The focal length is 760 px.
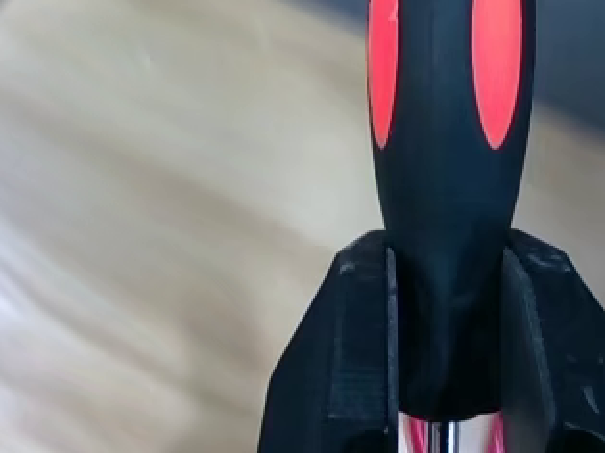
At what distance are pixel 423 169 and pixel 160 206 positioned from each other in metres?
0.203

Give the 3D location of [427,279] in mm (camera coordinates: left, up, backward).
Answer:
(-19, -8, -113)

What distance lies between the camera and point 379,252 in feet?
0.383

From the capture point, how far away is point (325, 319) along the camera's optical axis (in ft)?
0.333

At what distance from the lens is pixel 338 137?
316 mm

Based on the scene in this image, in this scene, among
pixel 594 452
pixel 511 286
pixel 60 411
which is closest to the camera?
pixel 594 452

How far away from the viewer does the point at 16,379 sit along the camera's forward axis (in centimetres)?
26.8

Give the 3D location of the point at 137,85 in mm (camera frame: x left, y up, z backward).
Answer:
(68, 59, -324)

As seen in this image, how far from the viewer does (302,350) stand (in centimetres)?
9.6

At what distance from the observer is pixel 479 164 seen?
110 mm

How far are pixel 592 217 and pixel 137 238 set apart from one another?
18.2cm

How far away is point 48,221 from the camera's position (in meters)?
0.295

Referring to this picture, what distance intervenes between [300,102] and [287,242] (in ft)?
0.212

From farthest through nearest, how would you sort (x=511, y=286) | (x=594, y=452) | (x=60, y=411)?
(x=60, y=411), (x=511, y=286), (x=594, y=452)

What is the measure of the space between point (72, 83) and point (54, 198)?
0.054 metres

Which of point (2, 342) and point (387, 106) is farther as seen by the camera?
point (2, 342)

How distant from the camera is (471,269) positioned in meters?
0.112

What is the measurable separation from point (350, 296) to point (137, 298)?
0.190 meters

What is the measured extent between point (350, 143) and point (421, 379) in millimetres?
210

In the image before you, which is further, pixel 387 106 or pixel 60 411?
pixel 60 411

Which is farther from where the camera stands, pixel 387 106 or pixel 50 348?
pixel 50 348

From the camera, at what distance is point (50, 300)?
0.923 ft

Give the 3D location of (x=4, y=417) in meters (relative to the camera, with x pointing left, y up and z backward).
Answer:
(0.097, -0.063, -0.263)
